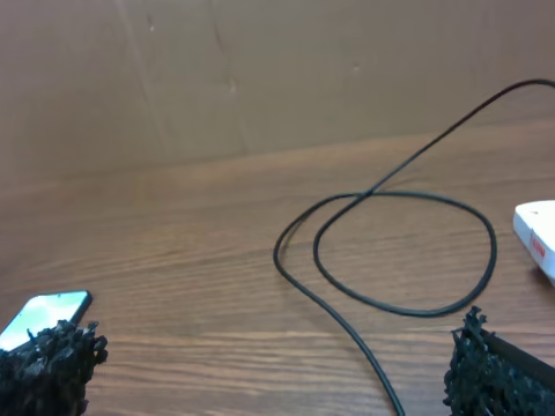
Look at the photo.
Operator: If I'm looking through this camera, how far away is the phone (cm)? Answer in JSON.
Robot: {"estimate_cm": 38.5}
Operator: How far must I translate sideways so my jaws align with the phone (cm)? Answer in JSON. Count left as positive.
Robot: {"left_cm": 23.6}
